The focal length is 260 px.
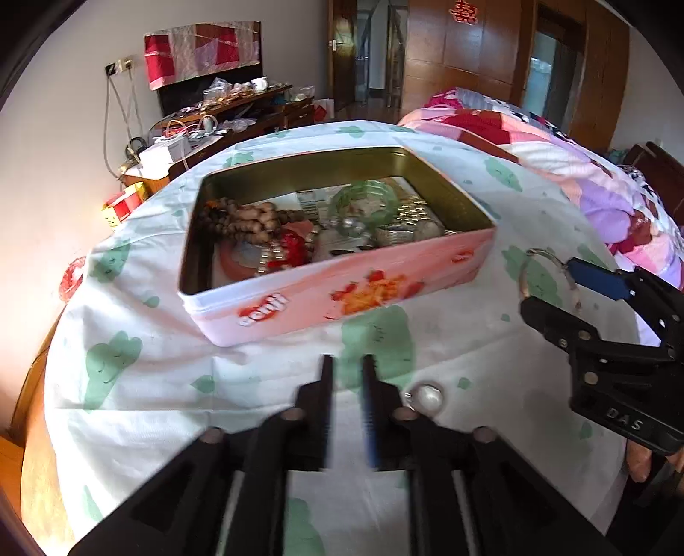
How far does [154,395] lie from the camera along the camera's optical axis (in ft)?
0.362

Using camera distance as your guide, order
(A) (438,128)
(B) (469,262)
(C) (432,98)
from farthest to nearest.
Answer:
(C) (432,98) → (A) (438,128) → (B) (469,262)

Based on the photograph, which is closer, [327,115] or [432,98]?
[432,98]

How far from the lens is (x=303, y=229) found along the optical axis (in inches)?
7.14

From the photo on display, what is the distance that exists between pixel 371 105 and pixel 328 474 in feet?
14.051

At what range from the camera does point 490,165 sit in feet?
0.996

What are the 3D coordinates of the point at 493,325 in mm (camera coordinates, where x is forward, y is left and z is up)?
(155, -99, -20)

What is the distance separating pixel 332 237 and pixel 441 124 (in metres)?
0.588

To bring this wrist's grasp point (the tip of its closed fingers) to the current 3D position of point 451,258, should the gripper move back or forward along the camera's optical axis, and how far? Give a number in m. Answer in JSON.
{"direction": "forward", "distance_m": 0.020}

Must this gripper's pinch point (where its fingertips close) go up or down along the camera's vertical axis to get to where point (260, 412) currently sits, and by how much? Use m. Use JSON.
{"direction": "down", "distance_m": 0.025}

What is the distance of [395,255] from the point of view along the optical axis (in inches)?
5.24

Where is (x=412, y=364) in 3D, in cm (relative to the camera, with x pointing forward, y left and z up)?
(14.0, -3.8, -3.9)

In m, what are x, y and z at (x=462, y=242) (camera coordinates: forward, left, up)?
(0.142, -0.069, 0.031)

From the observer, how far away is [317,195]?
243mm

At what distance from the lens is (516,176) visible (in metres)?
0.290

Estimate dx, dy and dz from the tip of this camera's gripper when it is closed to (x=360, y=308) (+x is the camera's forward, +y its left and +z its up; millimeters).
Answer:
(27, -10, 27)

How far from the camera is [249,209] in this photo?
0.166 m

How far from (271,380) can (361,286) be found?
7.1 cm

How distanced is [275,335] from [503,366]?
0.139 meters

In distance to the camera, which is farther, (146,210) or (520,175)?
(520,175)

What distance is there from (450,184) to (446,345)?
126 millimetres

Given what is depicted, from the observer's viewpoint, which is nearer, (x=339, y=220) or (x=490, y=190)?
(x=339, y=220)

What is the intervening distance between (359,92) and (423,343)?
14.446 feet

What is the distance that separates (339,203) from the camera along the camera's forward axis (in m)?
0.219

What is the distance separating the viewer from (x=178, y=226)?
0.698 feet

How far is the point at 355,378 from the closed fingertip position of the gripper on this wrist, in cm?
1.2

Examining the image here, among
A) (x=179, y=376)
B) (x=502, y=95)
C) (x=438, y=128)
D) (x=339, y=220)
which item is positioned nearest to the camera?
(x=179, y=376)
